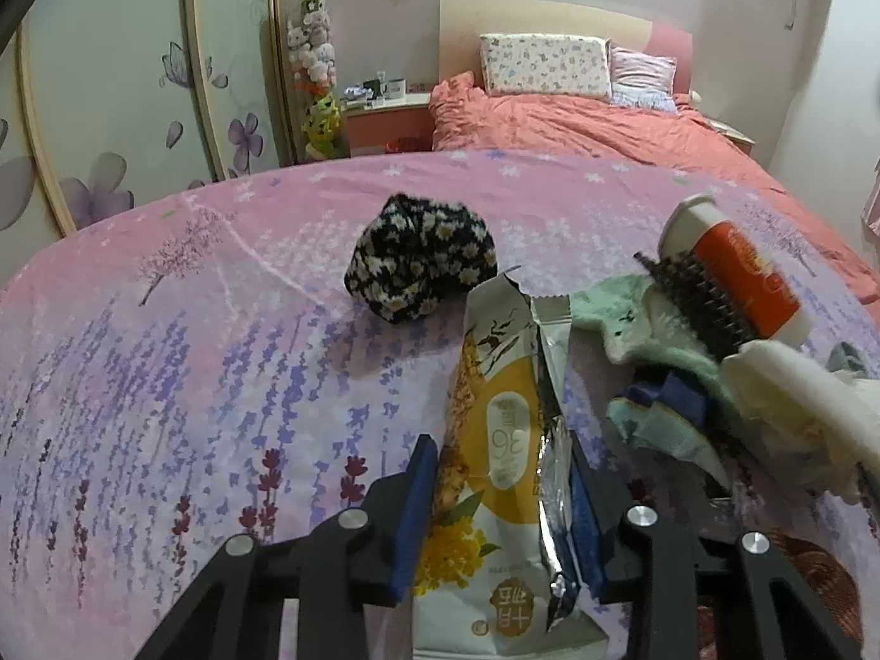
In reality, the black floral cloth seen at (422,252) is 7.2 cm wide.
